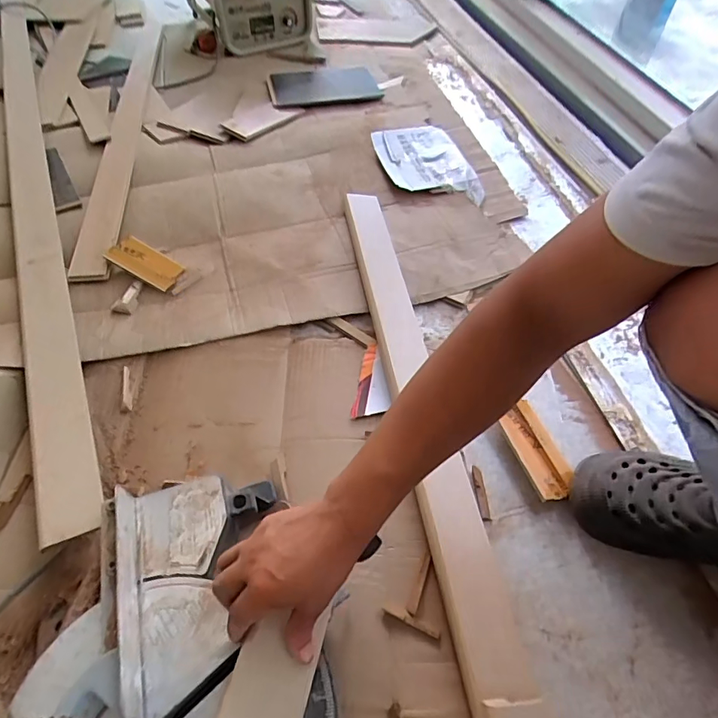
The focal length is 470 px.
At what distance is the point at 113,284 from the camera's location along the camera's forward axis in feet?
2.444

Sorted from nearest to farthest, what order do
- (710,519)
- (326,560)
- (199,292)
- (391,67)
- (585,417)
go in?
(326,560) → (710,519) → (585,417) → (199,292) → (391,67)

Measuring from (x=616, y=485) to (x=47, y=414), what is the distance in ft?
2.279

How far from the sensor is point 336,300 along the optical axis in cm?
76.2

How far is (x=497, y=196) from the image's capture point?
0.878 m

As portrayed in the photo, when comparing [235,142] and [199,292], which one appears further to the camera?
[235,142]

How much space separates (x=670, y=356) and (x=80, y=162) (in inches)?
40.52

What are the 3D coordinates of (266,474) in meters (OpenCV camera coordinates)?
(-0.122, 0.151, 0.614)

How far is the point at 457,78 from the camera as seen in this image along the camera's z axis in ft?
3.419

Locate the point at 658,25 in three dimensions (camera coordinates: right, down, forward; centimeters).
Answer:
(83.3, -92.7, 130.7)

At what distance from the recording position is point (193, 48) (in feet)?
4.063

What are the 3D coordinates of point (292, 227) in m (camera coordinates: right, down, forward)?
(-0.121, -0.238, 0.853)

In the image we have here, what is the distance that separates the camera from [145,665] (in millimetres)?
426

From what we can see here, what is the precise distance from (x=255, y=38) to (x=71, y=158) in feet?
2.064

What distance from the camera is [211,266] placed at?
80.5cm

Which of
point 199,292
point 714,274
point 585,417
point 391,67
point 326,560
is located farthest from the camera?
point 391,67

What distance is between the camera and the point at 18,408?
61.4 centimetres

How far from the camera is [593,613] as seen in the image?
0.521 meters

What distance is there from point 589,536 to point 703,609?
0.132 metres

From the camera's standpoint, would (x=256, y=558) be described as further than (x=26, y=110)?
No

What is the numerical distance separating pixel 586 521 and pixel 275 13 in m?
1.354

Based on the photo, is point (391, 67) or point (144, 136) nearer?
point (144, 136)

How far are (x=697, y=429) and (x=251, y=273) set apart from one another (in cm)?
67.8
